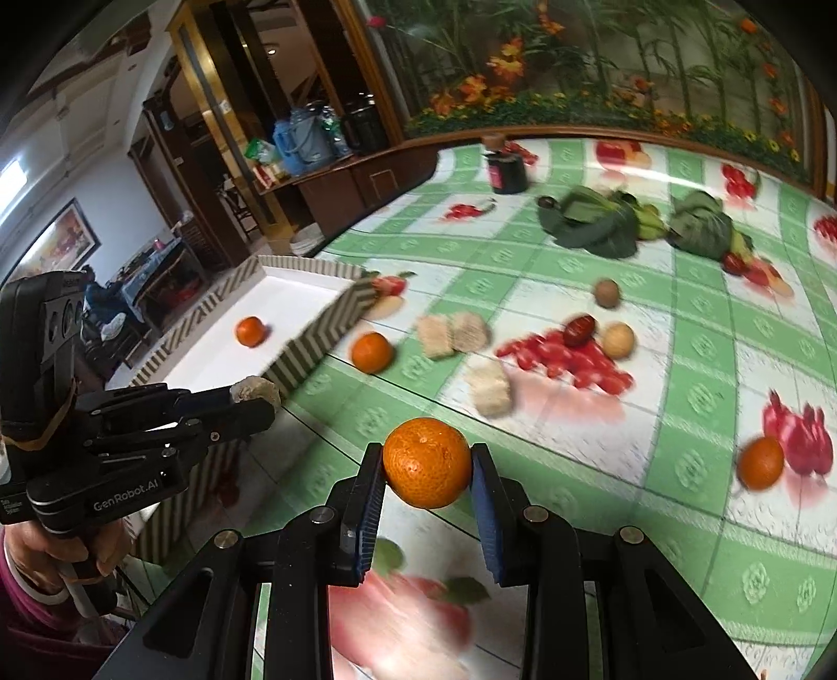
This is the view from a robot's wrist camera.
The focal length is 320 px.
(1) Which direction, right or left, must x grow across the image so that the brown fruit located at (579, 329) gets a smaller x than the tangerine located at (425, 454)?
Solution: left
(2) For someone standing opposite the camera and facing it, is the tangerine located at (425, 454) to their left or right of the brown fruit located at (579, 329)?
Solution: right
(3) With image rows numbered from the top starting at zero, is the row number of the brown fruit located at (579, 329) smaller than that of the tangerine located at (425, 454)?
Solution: yes
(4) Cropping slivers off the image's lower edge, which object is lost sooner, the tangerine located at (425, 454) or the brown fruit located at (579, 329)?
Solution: the tangerine
